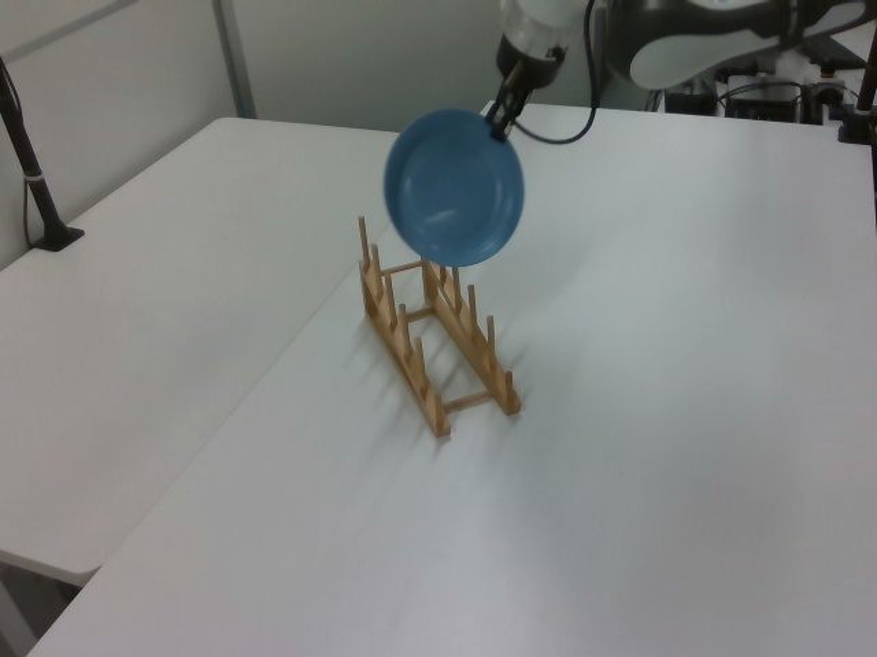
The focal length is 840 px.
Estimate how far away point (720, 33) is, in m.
0.751
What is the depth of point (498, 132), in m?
1.049
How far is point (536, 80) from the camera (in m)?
0.929
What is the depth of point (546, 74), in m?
0.925
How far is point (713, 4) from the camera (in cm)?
75.0
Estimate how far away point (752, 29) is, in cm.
74.9
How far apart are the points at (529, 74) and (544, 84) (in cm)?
2.8
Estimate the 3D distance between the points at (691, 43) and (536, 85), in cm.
21.9
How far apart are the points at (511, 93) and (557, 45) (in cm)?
9.6
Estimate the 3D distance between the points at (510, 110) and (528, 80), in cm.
7.8
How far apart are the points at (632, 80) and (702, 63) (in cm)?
6.4
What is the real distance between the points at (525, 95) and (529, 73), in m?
0.053
